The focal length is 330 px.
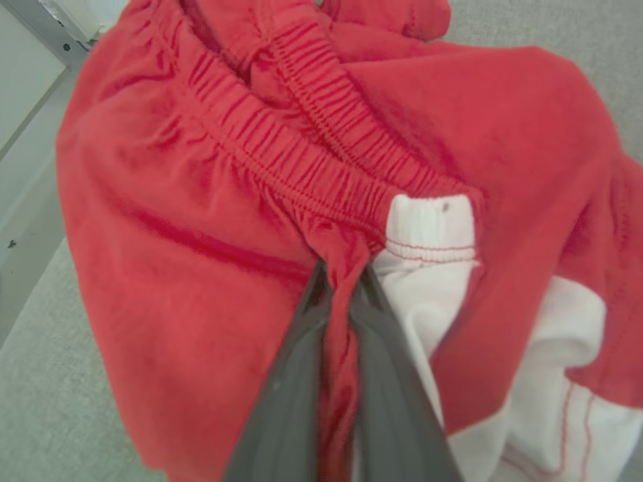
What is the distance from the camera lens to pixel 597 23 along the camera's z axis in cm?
12.2

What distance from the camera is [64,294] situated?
0.411 feet

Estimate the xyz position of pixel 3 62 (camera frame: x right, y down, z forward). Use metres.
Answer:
(-0.524, -0.294, 0.534)

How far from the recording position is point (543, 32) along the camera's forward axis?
0.407 ft

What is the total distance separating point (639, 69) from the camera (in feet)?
0.362

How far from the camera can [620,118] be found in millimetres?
104

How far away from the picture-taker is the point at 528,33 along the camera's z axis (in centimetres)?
12.5

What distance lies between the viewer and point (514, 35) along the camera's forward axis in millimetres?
125

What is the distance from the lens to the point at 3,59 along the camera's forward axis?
53.5cm

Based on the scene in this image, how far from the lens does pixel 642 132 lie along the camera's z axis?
0.101 m
